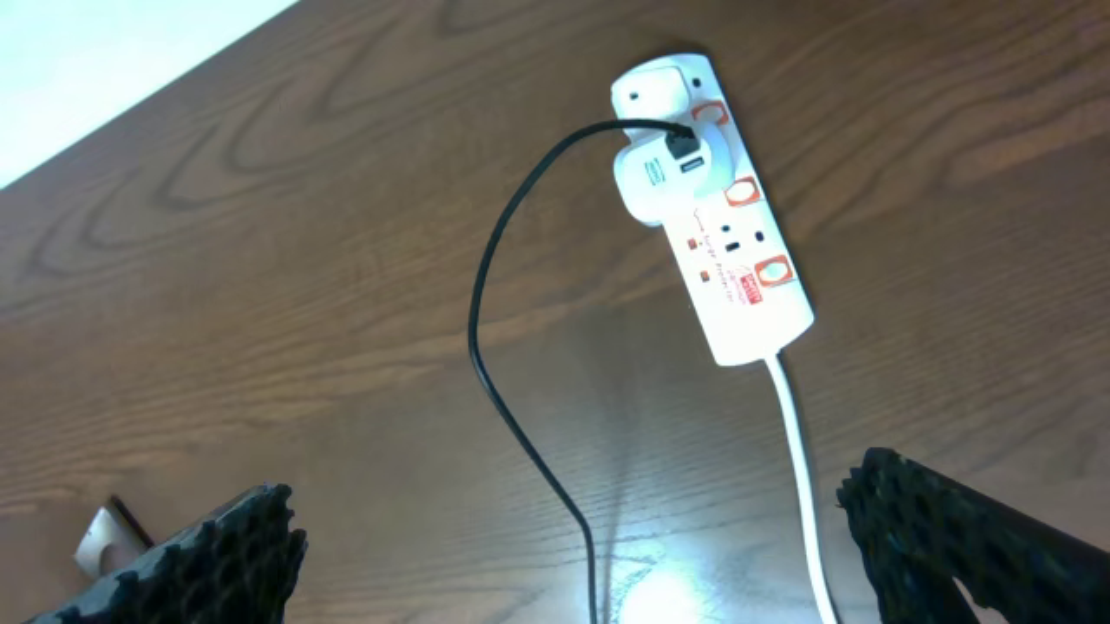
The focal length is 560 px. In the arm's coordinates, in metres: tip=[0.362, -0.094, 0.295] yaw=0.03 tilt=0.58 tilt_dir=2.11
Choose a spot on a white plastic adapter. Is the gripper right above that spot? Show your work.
White plastic adapter: at (703, 200)
Where the gripper would land: (688, 391)
Gap right in the image ≈ 0.014 m
Gap up in the image ≈ 0.118 m
Image right, in the arm's axes = (cos(yaw), sin(yaw)) = (cos(0.03), sin(0.03)) = (1.000, 0.030)
Image up, in the arm's axes = (-sin(yaw), cos(yaw)) = (-0.030, 1.000)
Move = gap right * image right + gap up * image up = 0.014 * (1.000, 0.030) + 0.118 * (-0.030, 1.000) = (0.010, 0.118) m
Target = tip + move = (0.362, -0.094) + (0.010, 0.118) = (0.372, 0.024) m
Length of the move = sqrt(0.010^2 + 0.118^2) = 0.118 m
Lined up (within 0.02 m)? 0.118 >= 0.02, so no
